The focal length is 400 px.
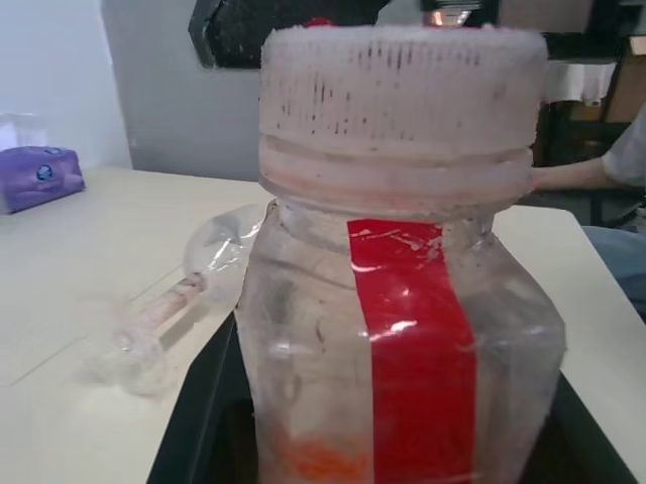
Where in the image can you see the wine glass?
[192, 288]

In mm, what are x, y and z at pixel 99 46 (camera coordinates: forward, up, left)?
(716, 361, 408)

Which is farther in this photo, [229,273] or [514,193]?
[229,273]

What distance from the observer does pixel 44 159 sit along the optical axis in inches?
21.18

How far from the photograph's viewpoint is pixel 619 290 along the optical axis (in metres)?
0.327

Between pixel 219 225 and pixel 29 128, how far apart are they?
454 millimetres

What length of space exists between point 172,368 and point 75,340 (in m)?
0.086

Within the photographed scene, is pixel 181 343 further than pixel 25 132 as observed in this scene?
No

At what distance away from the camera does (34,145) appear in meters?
0.566

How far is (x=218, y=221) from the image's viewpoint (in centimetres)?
30.6

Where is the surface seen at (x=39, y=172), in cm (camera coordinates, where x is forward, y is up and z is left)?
(53.2, 9.7, 38.4)

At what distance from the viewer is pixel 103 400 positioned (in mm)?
230

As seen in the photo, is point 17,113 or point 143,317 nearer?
point 143,317

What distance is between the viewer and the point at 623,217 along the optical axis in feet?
3.039

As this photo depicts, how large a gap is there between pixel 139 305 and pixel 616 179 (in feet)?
3.235

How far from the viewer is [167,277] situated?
0.360 metres

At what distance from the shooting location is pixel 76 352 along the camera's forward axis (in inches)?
10.63

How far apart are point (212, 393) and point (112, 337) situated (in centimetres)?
19.7
